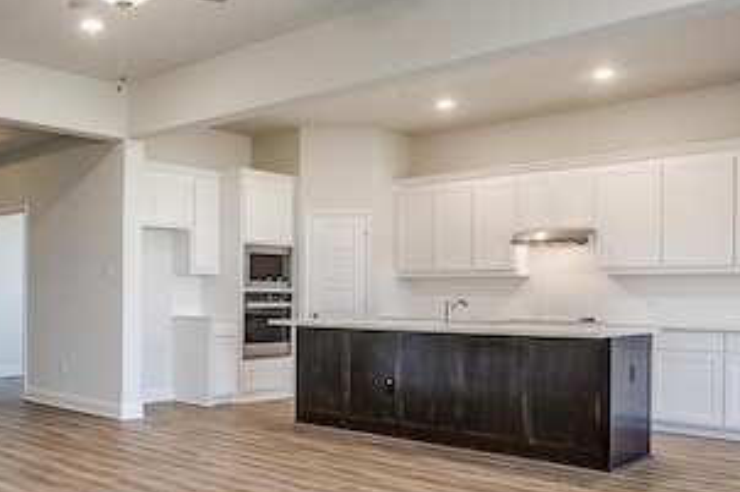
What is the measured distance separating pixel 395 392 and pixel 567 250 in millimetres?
2782

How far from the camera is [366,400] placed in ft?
20.8

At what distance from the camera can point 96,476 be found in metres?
4.48

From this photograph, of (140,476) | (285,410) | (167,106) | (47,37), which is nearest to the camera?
(140,476)

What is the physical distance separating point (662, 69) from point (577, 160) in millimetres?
1174

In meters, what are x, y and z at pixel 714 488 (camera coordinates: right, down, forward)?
(1.97, 1.45, 4.96)

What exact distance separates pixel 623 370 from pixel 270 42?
3319 millimetres

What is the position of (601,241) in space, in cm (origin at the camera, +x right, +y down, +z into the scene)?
(205, -2, 775)

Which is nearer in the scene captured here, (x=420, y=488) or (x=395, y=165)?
(x=420, y=488)

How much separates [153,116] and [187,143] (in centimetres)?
164

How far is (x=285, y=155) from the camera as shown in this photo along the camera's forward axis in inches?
347

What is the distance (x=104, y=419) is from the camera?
651 cm

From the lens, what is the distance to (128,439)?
18.6ft

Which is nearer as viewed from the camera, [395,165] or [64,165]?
[64,165]

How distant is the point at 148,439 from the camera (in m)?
5.72

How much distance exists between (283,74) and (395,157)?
3.56 metres

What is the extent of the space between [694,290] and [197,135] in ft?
16.5

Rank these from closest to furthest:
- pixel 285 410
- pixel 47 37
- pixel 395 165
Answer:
pixel 47 37 < pixel 285 410 < pixel 395 165

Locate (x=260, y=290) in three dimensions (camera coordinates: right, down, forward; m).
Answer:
(-1.18, 0.47, 8.19)

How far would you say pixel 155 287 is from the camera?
800cm

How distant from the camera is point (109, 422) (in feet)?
21.0

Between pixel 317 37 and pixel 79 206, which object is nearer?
pixel 317 37

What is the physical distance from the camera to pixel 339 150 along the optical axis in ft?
28.8
